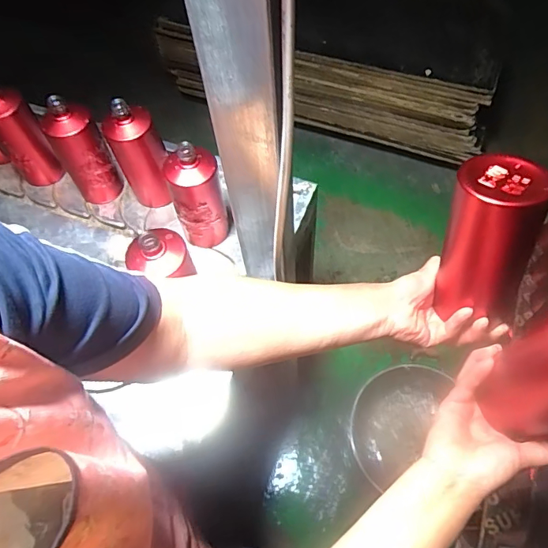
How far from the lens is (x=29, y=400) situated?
11.20 inches

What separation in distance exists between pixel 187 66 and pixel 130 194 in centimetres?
109.9

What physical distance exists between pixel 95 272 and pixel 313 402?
1.165 m

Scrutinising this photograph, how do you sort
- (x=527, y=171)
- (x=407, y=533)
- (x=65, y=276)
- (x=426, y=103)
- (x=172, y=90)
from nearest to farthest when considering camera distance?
(x=65, y=276) → (x=407, y=533) → (x=527, y=171) → (x=426, y=103) → (x=172, y=90)

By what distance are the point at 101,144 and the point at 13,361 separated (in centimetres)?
64.9

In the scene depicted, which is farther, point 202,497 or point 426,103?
point 426,103

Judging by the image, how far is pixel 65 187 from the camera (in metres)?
0.935

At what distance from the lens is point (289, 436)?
1368mm

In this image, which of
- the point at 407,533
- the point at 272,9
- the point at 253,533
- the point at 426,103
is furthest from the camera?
the point at 426,103

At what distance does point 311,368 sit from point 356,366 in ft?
0.455

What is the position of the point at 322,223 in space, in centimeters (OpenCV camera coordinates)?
(18.4, -18.9, 174.2)

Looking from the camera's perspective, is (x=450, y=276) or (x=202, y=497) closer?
(x=450, y=276)

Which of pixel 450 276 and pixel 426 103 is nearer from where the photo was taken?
pixel 450 276

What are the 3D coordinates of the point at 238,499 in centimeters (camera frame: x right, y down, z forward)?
(-9.2, 60.2, 128.1)

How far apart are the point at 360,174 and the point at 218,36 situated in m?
1.622

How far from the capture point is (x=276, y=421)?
1.412 meters

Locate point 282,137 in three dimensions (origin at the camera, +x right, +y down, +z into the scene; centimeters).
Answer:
(0.7, -10.8, 36.4)

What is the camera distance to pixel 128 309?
35.7 cm

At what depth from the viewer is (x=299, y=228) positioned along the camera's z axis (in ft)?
2.846

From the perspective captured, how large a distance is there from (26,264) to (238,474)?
1.178 metres

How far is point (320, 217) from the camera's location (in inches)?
67.67

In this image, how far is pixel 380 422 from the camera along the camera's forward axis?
130.1cm

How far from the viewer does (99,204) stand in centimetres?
91.6
